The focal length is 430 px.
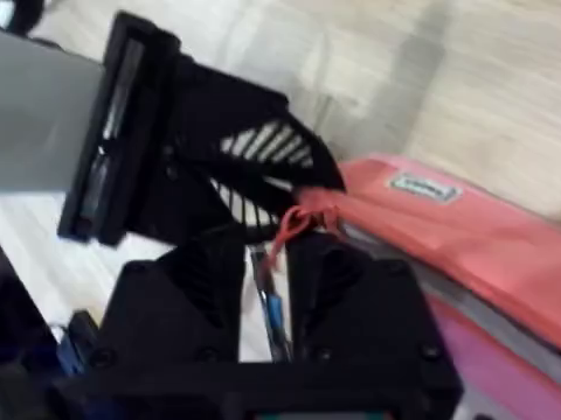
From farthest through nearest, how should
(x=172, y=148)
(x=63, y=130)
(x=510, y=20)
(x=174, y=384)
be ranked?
1. (x=510, y=20)
2. (x=172, y=148)
3. (x=63, y=130)
4. (x=174, y=384)

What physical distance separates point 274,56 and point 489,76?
0.164 meters

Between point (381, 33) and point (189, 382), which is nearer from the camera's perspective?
point (189, 382)

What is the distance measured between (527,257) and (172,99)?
0.161 m

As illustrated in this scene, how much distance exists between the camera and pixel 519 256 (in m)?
0.178

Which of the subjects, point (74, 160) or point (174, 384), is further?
point (74, 160)

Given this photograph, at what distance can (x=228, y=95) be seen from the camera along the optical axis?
0.186 meters

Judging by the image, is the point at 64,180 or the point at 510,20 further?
the point at 510,20

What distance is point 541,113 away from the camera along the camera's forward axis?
24.4 centimetres

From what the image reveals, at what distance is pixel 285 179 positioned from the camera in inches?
8.46

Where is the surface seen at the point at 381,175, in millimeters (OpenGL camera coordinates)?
(57, 20, -244)

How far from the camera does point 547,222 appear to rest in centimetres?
24.0

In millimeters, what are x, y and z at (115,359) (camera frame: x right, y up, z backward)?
(-43, -39, -109)

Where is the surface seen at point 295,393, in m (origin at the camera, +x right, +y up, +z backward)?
(0.003, -0.041, -0.097)

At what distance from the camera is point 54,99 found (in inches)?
5.73

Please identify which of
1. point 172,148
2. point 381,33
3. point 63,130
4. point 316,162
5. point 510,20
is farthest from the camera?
point 381,33

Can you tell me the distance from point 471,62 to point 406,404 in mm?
231

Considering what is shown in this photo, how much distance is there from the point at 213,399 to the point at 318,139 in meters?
0.141

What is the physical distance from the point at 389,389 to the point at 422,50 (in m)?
0.242

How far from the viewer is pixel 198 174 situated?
192mm

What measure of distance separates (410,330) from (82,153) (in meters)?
0.134

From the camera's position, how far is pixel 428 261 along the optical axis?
7.18 inches

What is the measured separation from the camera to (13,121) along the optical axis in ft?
0.449
